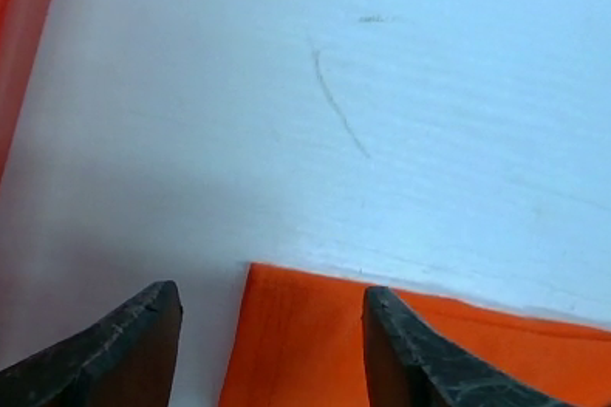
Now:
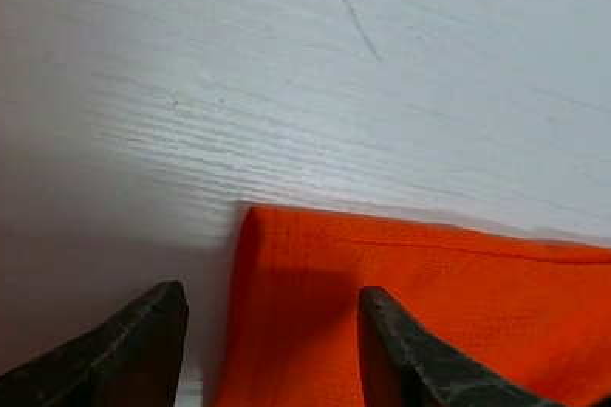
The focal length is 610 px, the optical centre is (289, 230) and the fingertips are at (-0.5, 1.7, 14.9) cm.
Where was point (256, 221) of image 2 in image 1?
[254, 275]
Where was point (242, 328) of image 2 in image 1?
[237, 364]
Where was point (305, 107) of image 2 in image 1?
[303, 192]
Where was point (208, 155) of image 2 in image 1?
[221, 225]
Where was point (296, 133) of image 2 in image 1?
[295, 212]
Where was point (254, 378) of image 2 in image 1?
[248, 406]
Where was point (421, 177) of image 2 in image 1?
[407, 252]
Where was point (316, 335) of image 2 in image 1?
[303, 378]
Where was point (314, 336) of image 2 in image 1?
[301, 379]
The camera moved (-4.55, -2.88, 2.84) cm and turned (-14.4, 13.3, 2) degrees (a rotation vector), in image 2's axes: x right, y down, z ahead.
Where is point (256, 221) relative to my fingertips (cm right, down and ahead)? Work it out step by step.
Same point in image 1: (254, 275)
Lens distortion: small
With the camera's turn undone = (254, 275) rotated by (14.4, -13.3, -2) degrees = (104, 122)
Disparity in x = 104 - 256 = -152 px
Pixels from centre = 104 - 289 = -185 px
Depth = (focal length × move right - pixels from centre × move ahead) / disparity = (610 × (-4.55) - (-185) × 2.84) / (-152) = (-2775.5 - (-525.4)) / (-152) = -2250.1 / (-152) = 14.8 cm
Right of the camera = (x - centre x) × depth / focal length = (256 - 289) × 14.8 / 610 = -0.8 cm
Down from the camera = (y - centre y) × depth / focal length = (221 - 230) × 14.8 / 610 = -0.2 cm
Offset = (right, down, depth) - fingertips = (-0.8, -0.2, 14.8) - (-0.5, 1.7, 14.9) = (-0.3, -1.9, -0.1) cm
Would the fingertips close on that exact spot? maybe
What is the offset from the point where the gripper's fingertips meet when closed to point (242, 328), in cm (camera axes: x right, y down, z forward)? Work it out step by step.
Same point in image 1: (237, 364)
Lens distortion: small
With the camera's turn undone = (237, 364) rotated by (14.4, -13.3, -2) degrees = (93, 215)
Disparity in x = 93 - 242 = -149 px
Pixels from centre = 93 - 289 = -196 px
Depth = (focal length × move right - pixels from centre × move ahead) / disparity = (610 × (-4.55) - (-196) × 2.84) / (-149) = (-2775.5 - (-556.64)) / (-149) = -2218.86 / (-149) = 14.9 cm
Right of the camera = (x - centre x) × depth / focal length = (242 - 289) × 14.9 / 610 = -1.1 cm
Down from the camera = (y - centre y) × depth / focal length = (328 - 230) × 14.9 / 610 = 2.4 cm
Offset = (right, down, depth) - fingertips = (-1.1, 2.4, 14.9) - (-0.5, 1.7, 14.9) = (-0.6, 0.7, 0.0) cm
Would the fingertips close on that exact spot? yes
